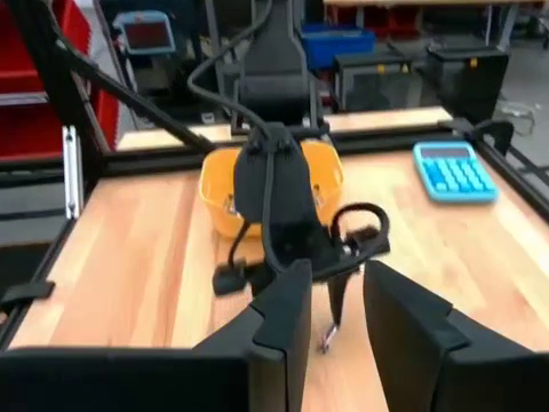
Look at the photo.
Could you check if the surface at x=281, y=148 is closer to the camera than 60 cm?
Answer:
yes
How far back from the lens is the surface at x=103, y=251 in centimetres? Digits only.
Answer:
54.0
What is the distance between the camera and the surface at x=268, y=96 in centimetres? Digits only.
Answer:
33.1
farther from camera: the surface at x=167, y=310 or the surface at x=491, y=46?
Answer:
surface at x=491, y=46
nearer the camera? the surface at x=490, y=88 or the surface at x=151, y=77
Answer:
surface at x=490, y=88
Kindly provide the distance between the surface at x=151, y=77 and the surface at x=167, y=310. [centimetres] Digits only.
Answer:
247.6
